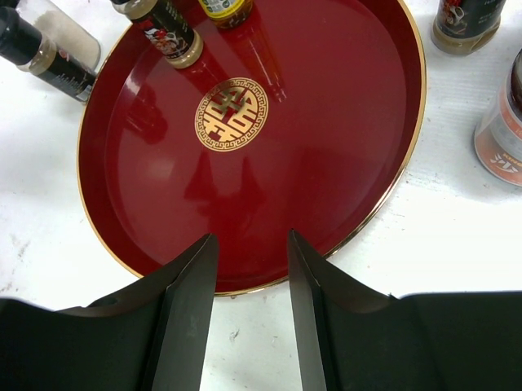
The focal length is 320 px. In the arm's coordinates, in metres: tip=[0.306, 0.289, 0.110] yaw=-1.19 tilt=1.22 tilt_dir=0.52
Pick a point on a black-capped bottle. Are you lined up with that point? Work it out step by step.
Black-capped bottle: pixel (37, 56)
Going straight down, the gripper lands at: (302, 262)
Error right in the picture ≈ -0.204 m
Error up in the picture ≈ 0.179 m
Picture right, in the arm's axes = (cos(yaw), sin(yaw)) = (cos(-1.19), sin(-1.19)) = (0.372, -0.928)
Picture up, in the arm's axes = (-sin(yaw), cos(yaw)) = (0.928, 0.372)
Move = error right * picture right + error up * picture up = -0.204 * (0.372, -0.928) + 0.179 * (0.928, 0.372) = (0.090, 0.256) m
Target = tip + move = (0.306, 0.289) + (0.090, 0.256) = (0.396, 0.545) m
Length of the move = sqrt(0.090^2 + 0.256^2) = 0.271 m
Lined up (within 0.02 m)? 0.271 >= 0.02, so no
